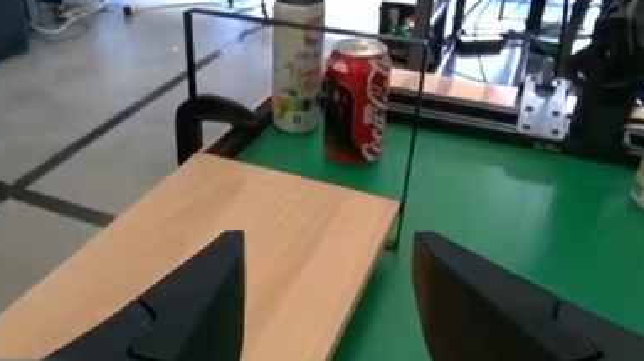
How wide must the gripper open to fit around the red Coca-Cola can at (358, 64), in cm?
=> roughly 6.6 centimetres
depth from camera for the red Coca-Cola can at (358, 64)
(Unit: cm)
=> roughly 55.7 centimetres
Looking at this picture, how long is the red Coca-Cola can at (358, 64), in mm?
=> roughly 133 millimetres
